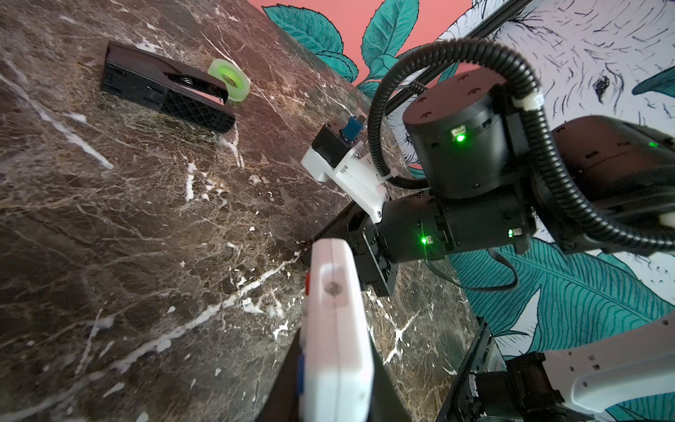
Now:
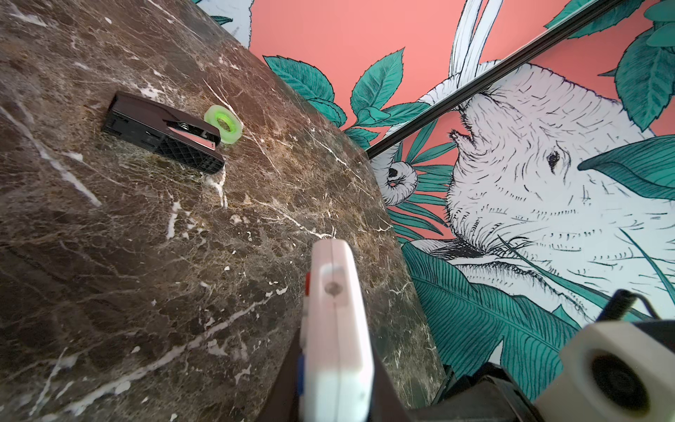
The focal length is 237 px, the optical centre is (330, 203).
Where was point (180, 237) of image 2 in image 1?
[200, 198]
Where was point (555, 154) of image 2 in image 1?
[604, 80]
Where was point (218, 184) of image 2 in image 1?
[232, 143]
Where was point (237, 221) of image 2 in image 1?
[257, 181]
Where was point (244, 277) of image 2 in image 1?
[270, 237]
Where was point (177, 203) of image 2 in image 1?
[192, 164]
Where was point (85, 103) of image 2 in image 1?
[79, 61]
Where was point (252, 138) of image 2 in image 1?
[261, 95]
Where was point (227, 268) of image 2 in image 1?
[252, 228]
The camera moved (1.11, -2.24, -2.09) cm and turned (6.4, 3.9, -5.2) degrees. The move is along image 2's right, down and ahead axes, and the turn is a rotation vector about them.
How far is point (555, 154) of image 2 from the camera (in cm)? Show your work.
Match in image 1: (604, 80)
Lens distortion: small, but non-square pixels can throw off triangulation
Depth by eye ≈ 65.7 cm
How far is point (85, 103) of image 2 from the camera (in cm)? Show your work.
Match in image 1: (79, 61)
Lens distortion: small, but non-square pixels can throw off triangulation
Depth by eye ≈ 21.0 cm
